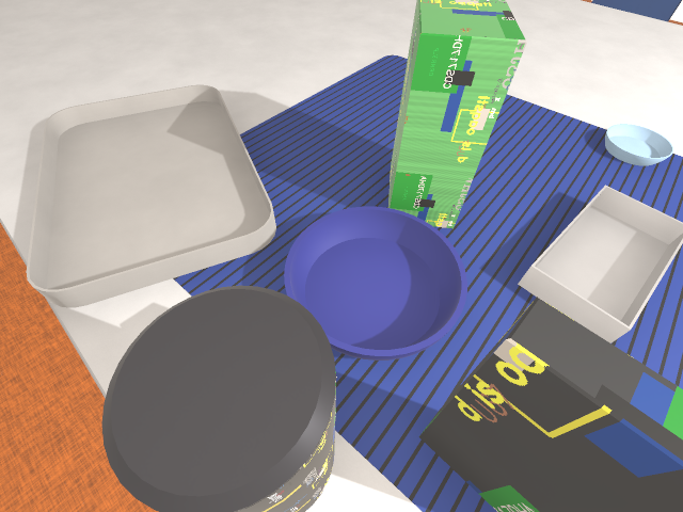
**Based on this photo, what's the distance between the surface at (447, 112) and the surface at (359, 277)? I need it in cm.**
12.9

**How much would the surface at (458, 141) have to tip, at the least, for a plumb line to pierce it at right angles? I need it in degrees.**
90

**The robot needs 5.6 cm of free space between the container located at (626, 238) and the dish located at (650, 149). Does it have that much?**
yes

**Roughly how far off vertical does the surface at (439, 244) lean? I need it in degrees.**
13

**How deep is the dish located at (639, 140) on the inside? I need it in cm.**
1.1

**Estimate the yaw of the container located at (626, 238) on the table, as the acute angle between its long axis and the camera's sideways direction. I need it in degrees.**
43

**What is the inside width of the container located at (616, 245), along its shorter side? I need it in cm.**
6.5

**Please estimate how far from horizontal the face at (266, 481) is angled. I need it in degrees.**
45

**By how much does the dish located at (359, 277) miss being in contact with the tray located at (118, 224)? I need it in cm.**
3.1

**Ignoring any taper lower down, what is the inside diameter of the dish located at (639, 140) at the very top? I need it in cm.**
6.1

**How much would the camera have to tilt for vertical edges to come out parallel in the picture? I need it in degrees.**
52

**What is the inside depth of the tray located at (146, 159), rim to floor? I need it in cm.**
1.9

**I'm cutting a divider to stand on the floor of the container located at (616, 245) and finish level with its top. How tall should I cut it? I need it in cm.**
2.2

